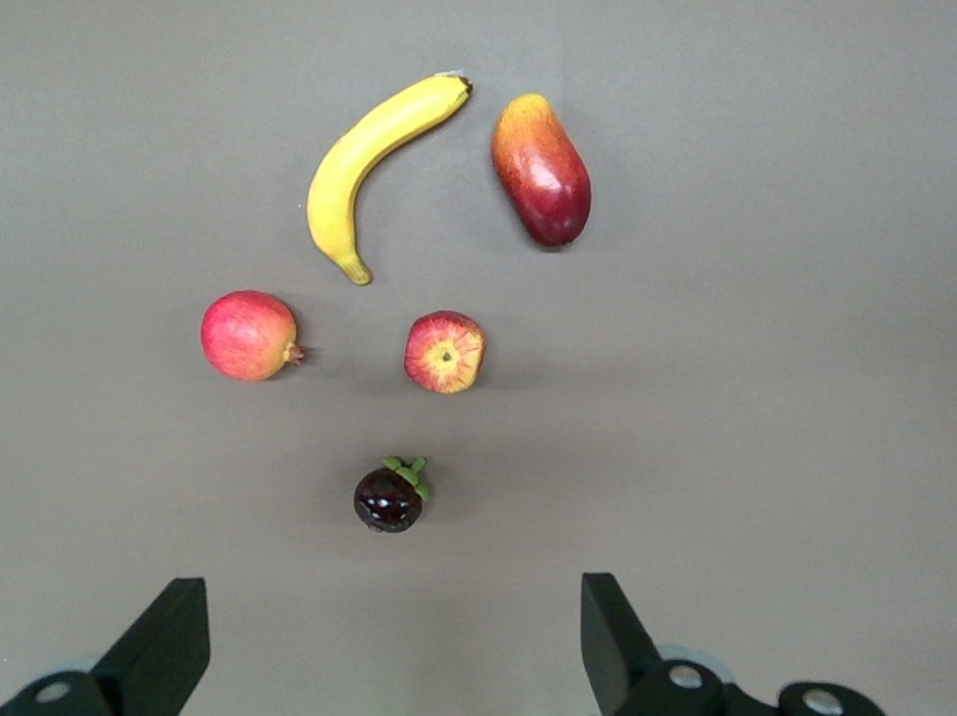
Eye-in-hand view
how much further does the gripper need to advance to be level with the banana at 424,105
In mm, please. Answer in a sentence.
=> The remaining forward travel before the fingers are even with the banana at 424,105 is 358 mm.
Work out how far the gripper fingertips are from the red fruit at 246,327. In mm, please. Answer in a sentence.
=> The separation between the fingertips and the red fruit at 246,327 measures 381 mm.
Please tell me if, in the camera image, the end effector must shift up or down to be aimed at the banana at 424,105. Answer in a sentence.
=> For pointing at the banana at 424,105, the required shift in the wrist image is up.
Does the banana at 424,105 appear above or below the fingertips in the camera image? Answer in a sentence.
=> The banana at 424,105 appears above the fingertips in the camera image.
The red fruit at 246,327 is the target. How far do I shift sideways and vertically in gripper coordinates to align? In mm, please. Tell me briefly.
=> It's 145 mm left and 50 mm up.
